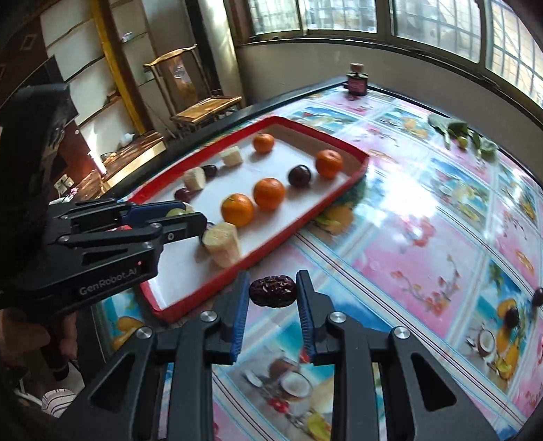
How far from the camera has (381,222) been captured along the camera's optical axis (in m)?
0.216

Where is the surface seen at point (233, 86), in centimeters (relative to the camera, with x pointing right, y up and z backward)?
(-34.4, 123.4, -166.8)

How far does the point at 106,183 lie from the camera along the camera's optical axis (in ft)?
4.216

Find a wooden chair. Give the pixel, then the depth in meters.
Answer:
(201, 106), 1.413 meters

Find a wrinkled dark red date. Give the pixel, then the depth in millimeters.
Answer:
[273,291], 112 millimeters

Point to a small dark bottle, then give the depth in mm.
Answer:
(357, 83), 447 mm

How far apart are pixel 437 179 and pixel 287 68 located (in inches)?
64.01

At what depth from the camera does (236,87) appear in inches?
66.57

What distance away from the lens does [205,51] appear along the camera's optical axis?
132.1 cm

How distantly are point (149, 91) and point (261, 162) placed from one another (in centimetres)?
189.9

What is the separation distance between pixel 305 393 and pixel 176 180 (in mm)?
323

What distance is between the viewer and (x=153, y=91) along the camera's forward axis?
1.453 m

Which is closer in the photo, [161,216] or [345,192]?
[161,216]

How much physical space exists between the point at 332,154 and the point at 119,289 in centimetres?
24.9

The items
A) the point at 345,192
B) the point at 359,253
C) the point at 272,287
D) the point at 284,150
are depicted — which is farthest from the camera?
the point at 284,150

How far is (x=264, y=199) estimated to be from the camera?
0.229 metres

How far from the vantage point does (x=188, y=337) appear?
0.201 ft

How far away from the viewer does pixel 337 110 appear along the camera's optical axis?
41.4cm

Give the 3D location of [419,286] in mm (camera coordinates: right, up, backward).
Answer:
(142, -63, -163)

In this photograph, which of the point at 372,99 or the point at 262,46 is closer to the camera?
the point at 372,99
